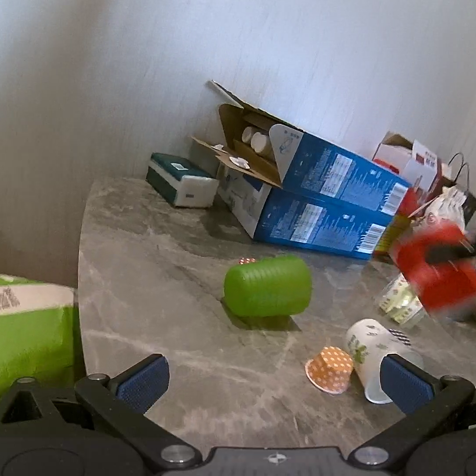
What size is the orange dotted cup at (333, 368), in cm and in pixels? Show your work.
True size ≈ 4.7 cm
Endpoints: (316, 386), (348, 354)
Apparent size = sqrt((348 - 316)^2 + (386 - 354)^2) = 45 px
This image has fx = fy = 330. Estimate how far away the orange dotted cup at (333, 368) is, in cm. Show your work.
Depth = focal length * true size / apparent size = 330 * 4.7 / 45 = 34.5 cm
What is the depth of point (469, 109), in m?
0.988
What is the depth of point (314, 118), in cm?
76.0
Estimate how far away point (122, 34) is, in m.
0.444
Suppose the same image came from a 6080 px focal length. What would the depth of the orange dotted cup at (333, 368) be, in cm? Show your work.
Depth = focal length * true size / apparent size = 6080 * 4.7 / 45 = 635.0 cm
